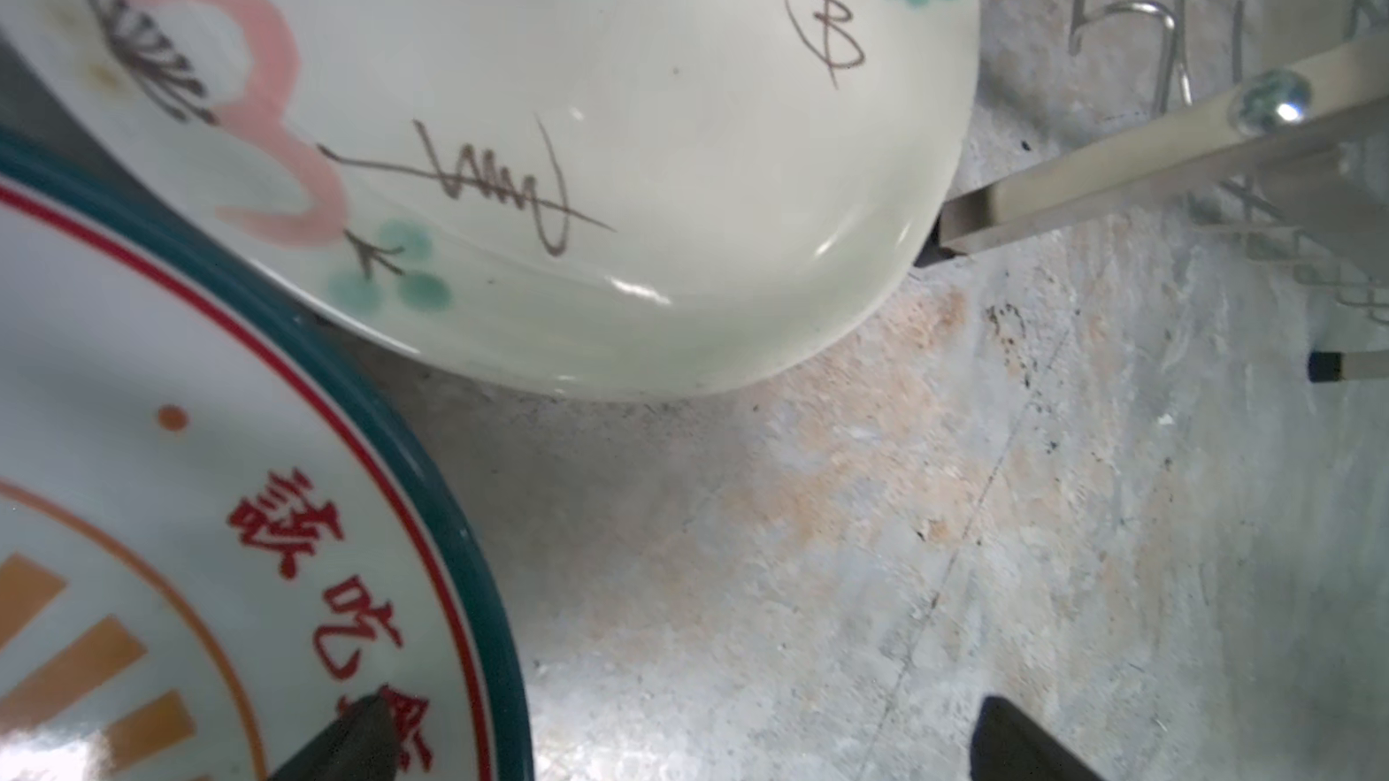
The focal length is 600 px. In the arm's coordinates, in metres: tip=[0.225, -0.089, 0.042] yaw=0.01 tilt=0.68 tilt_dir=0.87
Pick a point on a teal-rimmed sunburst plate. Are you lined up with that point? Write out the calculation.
Teal-rimmed sunburst plate: pixel (78, 524)
Going straight down, the gripper lands at: (595, 639)
Gap right in the image ≈ -0.079 m
Gap up in the image ≈ 0.033 m
Image right, in the arm's axes = (cos(yaw), sin(yaw)) = (cos(0.01), sin(0.01)) = (1.000, 0.010)
Image up, in the arm's axes = (-sin(yaw), cos(yaw)) = (-0.010, 1.000)
Move = gap right × image right + gap up × image up = -0.079 × (1.000, 0.010) + 0.033 × (-0.010, 1.000) = (-0.079, 0.032) m
Goal = tip + move = (0.225, -0.089) + (-0.079, 0.032) = (0.146, -0.057) m
Distance to move = √((-0.079)² + 0.032²) = 0.085 m
Lined up (within 0.02 m)? 0.085 ≥ 0.02, so no
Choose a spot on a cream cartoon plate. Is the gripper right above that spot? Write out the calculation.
Cream cartoon plate: pixel (582, 111)
Going straight down, the gripper lands at: (595, 639)
Gap right in the image ≈ -0.006 m
Gap up in the image ≈ 0.102 m
Image right, in the arm's axes = (cos(yaw), sin(yaw)) = (cos(0.01), sin(0.01)) = (1.000, 0.010)
Image up, in the arm's axes = (-sin(yaw), cos(yaw)) = (-0.010, 1.000)
Move = gap right × image right + gap up × image up = -0.006 × (1.000, 0.010) + 0.102 × (-0.010, 1.000) = (-0.007, 0.102) m
Goal = tip + move = (0.225, -0.089) + (-0.007, 0.102) = (0.218, 0.013) m
Distance to move = √((-0.007)² + 0.102²) = 0.102 m
Lined up (within 0.02 m)? 0.102 ≥ 0.02, so no
